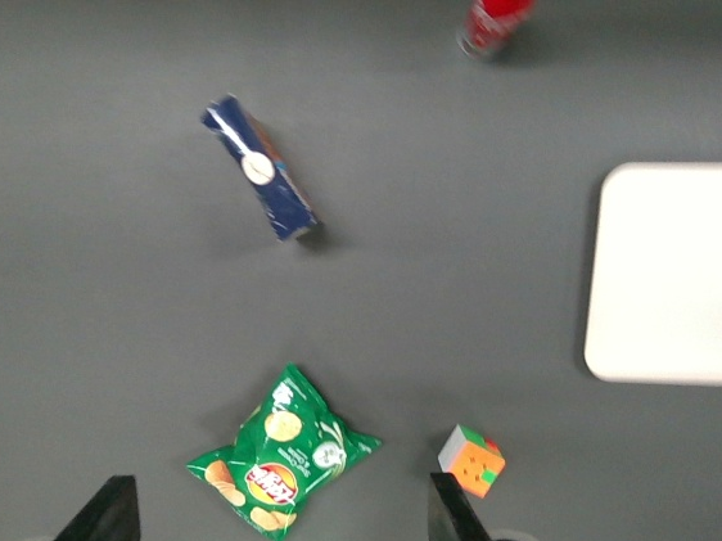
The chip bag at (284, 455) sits 17.6 inches from the gripper's fingertips.
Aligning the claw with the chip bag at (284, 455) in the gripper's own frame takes 0.9 inches left and 7.3 inches down.
